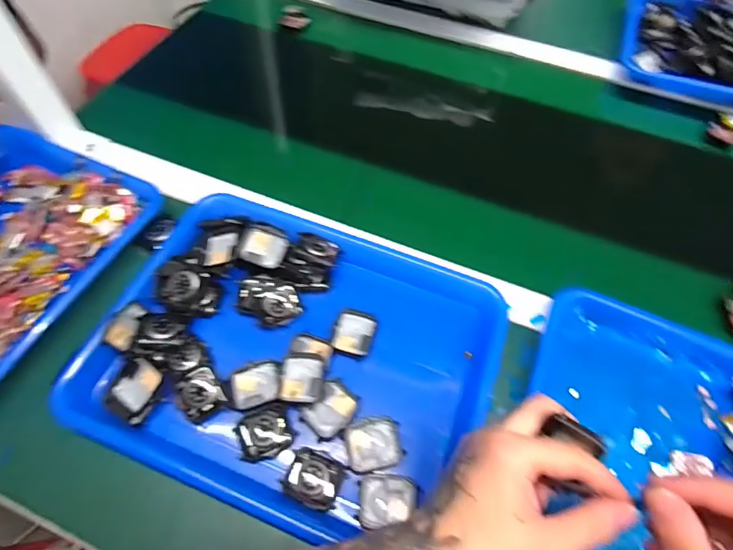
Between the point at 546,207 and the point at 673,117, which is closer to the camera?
the point at 673,117

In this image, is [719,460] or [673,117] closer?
[719,460]

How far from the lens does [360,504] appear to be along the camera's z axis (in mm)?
352

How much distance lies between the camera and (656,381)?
408 millimetres

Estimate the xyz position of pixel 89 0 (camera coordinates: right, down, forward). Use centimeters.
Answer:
(-70.1, -69.7, 110.3)

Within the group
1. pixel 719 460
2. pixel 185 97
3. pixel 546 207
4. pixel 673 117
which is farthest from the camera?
pixel 546 207

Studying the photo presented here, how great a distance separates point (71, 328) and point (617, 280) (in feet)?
2.026

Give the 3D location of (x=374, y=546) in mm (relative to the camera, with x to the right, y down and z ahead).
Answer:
(4, 152, 263)

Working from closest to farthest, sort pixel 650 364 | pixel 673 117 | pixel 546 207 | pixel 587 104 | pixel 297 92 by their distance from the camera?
pixel 650 364 → pixel 673 117 → pixel 587 104 → pixel 297 92 → pixel 546 207

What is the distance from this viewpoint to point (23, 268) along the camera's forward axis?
430mm

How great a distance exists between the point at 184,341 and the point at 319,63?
2.699 ft

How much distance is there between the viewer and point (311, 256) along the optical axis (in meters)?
0.425

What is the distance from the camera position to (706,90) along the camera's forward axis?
0.577 meters

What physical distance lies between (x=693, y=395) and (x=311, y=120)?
0.941m

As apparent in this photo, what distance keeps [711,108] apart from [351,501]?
2.141 ft

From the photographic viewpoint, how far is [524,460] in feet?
0.832

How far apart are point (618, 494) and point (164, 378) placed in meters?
0.332

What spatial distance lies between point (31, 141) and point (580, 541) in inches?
24.39

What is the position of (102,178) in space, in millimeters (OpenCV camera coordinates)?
(-283, -105, 477)

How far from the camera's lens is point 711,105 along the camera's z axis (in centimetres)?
58.3

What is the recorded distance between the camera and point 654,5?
684 mm

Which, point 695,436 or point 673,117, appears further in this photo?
point 673,117

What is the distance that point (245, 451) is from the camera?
36.7 cm
